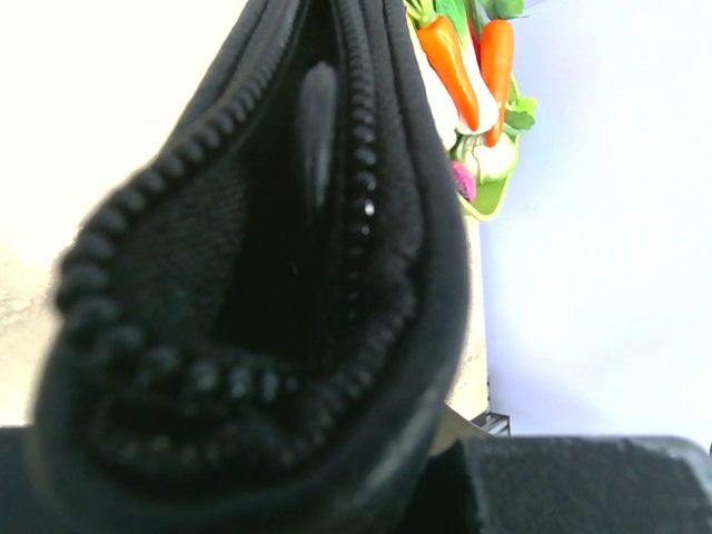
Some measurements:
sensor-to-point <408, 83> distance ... 80 mm.
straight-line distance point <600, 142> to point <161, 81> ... 633 mm.
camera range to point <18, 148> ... 319 mm.
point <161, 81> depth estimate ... 393 mm.
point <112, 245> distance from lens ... 57 mm.
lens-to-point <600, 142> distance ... 684 mm.
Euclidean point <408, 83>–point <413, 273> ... 37 mm.
